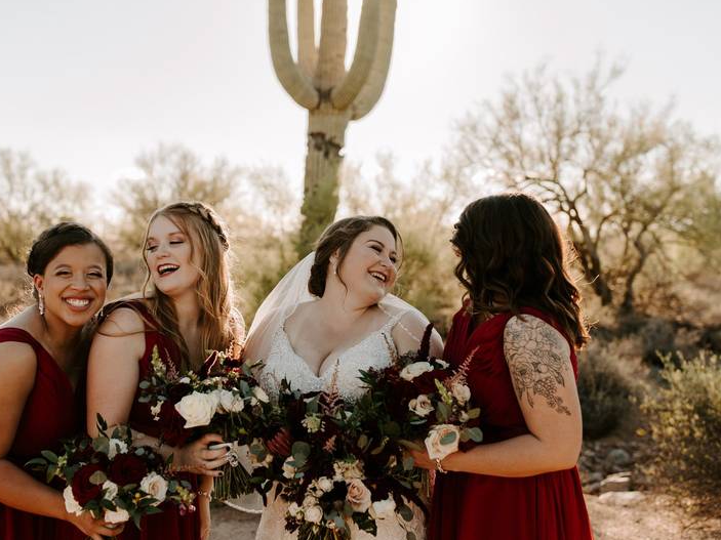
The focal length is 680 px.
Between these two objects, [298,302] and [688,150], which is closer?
[298,302]

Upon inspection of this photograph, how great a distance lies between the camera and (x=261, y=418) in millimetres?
2601

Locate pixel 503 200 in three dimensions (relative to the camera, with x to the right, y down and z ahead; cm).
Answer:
(56, -27, 270)

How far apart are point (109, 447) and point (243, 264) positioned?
8.90m

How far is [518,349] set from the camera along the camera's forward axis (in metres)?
2.53

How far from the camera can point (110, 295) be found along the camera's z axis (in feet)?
49.3

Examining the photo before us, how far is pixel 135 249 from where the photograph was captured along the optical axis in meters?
25.8

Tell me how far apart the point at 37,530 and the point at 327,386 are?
134 cm

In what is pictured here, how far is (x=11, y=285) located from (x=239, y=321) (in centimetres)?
1813

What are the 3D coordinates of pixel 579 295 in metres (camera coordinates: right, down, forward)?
(0.88, 0.10, 2.78)

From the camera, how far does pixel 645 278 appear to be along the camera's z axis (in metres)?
18.1

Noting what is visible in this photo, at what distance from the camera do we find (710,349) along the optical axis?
14390 millimetres

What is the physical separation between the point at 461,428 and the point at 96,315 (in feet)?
5.36

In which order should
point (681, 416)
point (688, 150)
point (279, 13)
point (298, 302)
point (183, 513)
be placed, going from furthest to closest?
point (688, 150) > point (279, 13) > point (681, 416) > point (298, 302) > point (183, 513)

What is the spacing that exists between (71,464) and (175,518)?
2.02ft

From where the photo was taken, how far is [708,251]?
17.7 meters

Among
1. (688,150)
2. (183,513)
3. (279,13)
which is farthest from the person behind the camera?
(688,150)

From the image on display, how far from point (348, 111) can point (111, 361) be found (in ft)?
22.7

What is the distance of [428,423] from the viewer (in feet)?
8.25

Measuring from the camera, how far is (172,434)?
2.55 metres

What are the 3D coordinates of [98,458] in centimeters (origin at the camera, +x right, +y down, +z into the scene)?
(-91, 66, 233)

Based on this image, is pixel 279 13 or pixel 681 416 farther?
pixel 279 13

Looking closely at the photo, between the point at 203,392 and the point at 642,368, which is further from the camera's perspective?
the point at 642,368
